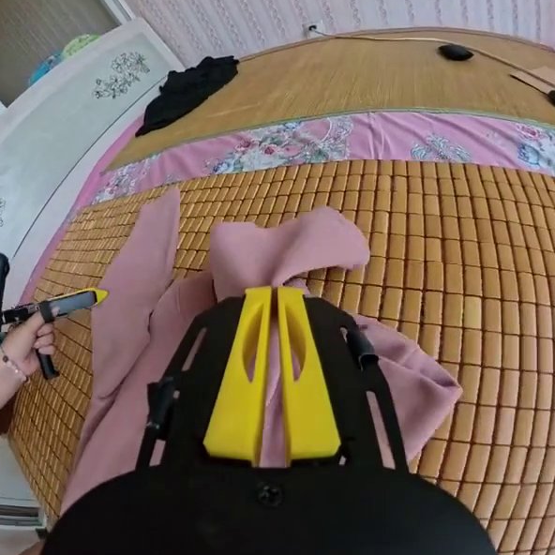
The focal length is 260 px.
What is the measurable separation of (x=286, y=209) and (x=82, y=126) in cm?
121.2

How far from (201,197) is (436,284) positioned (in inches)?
19.53

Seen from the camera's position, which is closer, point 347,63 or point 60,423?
point 60,423

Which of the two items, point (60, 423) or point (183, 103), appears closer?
point (60, 423)

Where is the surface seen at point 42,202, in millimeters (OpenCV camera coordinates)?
(-1008, -334, 846)

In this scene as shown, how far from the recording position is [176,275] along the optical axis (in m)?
0.467

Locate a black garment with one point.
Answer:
(186,86)

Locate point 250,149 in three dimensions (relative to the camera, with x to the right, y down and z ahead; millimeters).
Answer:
(-64, -311, 601)

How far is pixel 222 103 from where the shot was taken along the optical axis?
2.816 feet

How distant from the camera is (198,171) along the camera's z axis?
642 millimetres

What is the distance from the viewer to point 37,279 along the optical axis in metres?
0.794

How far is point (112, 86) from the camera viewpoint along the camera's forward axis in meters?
1.002

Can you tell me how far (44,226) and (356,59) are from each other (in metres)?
1.379

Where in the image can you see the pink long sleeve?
(287,251)

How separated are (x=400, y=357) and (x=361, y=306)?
0.303 feet

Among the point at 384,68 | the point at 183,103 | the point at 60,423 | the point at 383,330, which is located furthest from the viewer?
the point at 183,103

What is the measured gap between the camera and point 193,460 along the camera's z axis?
2.05 inches

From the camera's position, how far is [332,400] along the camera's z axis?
0.223 feet

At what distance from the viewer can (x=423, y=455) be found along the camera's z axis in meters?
0.215
